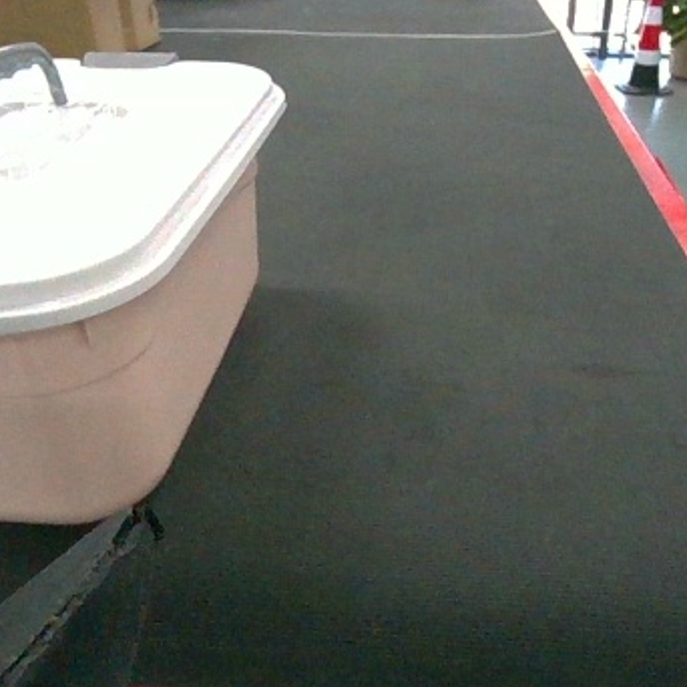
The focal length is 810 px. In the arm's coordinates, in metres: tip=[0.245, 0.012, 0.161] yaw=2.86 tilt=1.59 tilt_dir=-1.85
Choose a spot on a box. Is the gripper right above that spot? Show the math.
Box: pixel (11, 390)
Where the gripper would land: below the image
Offset right in the image: about -0.176 m
Offset up in the image: about 0.206 m
Image right, in the arm's axes = (cos(yaw), sin(yaw)) = (cos(2.86), sin(2.86)) = (-0.961, 0.278)
Image up, in the arm's axes = (-sin(yaw), cos(yaw)) = (-0.278, -0.961)
Move = offset right * image right + offset up * image up = -0.176 * (-0.961, 0.278) + 0.206 * (-0.278, -0.961) = (0.112, -0.247) m
Goal = tip + move = (0.245, 0.012) + (0.112, -0.247) = (0.357, -0.235) m
Length of the move = sqrt(0.112^2 + (-0.247)^2) = 0.271 m
Lined up (within 0.02 m)? 0.271 >= 0.02, so no
